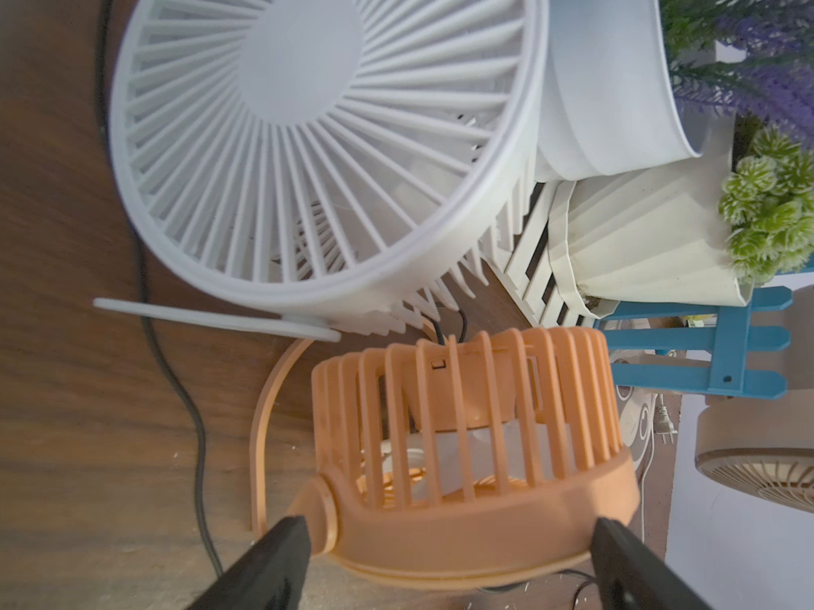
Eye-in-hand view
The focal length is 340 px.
<question>Knock the white fan at pixel x=325, y=132 into the small orange desk fan at pixel x=522, y=424: which way does the small orange desk fan at pixel x=522, y=424 go on camera, right or left?</question>
<answer>right</answer>
<question>If the white fan at pixel x=325, y=132 and the small orange desk fan at pixel x=522, y=424 traded places, would the small orange desk fan at pixel x=522, y=424 then be on the left or right of the white fan at pixel x=325, y=132 in the photo?</question>
<answer>left</answer>
